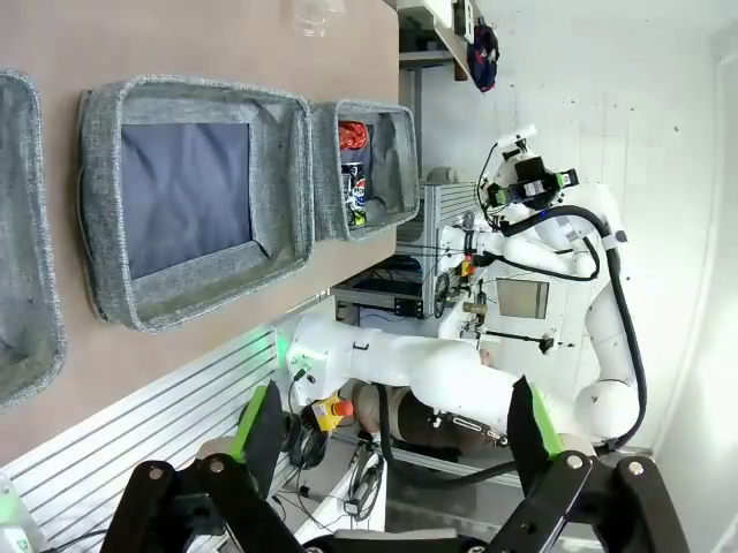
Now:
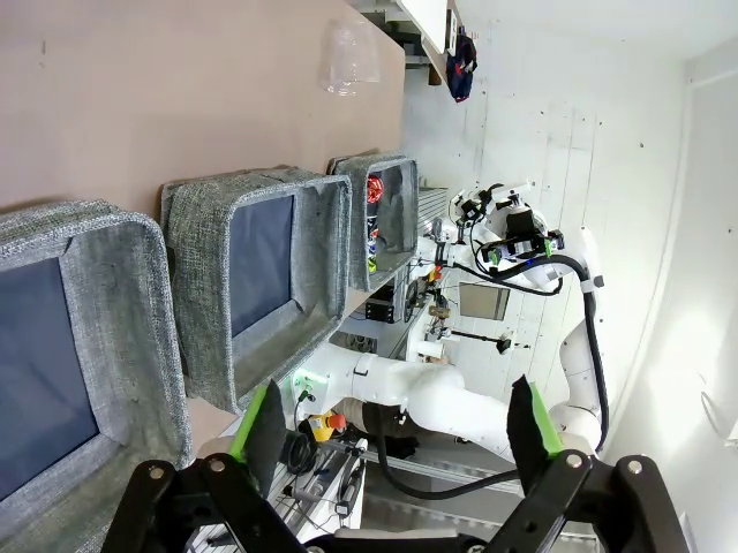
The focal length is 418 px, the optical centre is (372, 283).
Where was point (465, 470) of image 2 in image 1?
hidden
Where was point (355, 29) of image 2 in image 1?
out of view
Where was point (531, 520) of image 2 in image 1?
on the gripper
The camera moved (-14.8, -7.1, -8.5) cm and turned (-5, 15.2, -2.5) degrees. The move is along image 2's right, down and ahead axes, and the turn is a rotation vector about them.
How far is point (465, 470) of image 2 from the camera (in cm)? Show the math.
In image 1: hidden, so can't triangulate
Depth by eye ≈ 344.8 cm
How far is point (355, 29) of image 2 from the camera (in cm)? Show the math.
In image 1: out of view, so can't triangulate
Depth by eye ≈ 64.1 cm
